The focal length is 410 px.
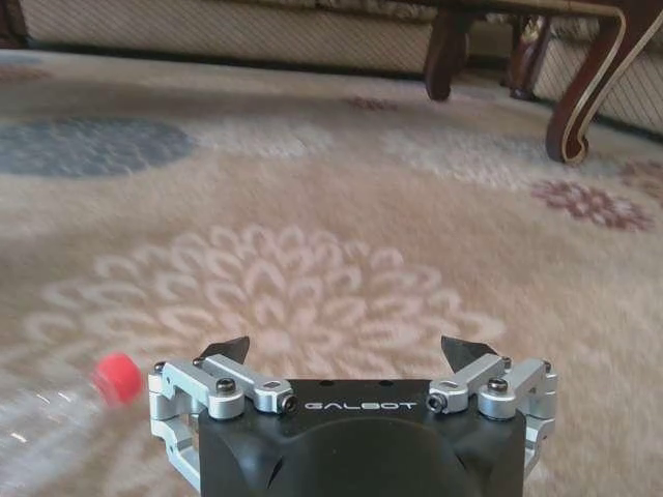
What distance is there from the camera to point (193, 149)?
76.4 centimetres

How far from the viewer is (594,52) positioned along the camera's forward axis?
85.0 centimetres

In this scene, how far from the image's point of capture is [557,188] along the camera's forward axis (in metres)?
0.788

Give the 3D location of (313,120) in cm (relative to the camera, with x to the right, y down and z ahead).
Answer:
(-3.4, -34.1, 105.1)

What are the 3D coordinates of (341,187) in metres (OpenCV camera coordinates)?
(0.025, -0.106, 0.676)

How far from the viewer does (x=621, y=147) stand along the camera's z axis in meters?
1.161

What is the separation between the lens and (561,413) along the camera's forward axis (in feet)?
1.055

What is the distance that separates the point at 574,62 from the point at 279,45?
1.138 meters

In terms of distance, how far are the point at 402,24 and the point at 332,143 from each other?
117.0cm

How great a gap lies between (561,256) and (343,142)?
52.2 cm

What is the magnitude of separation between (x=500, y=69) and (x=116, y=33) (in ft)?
7.473

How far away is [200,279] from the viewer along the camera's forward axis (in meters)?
0.423

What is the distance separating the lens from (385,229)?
56.5 centimetres

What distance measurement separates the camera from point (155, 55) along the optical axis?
164.0 centimetres

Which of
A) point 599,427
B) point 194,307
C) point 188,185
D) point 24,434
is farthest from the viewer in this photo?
point 188,185

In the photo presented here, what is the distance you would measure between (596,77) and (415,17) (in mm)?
1095

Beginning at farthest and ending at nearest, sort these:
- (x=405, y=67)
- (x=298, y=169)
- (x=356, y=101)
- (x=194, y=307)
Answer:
1. (x=405, y=67)
2. (x=356, y=101)
3. (x=298, y=169)
4. (x=194, y=307)

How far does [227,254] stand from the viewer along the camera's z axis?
46.8 cm

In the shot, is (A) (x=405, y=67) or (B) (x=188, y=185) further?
(A) (x=405, y=67)

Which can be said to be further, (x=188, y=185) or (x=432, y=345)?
(x=188, y=185)

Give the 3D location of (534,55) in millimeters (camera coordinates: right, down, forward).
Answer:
(844, -798, 1624)

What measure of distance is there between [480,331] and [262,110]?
2.957 ft
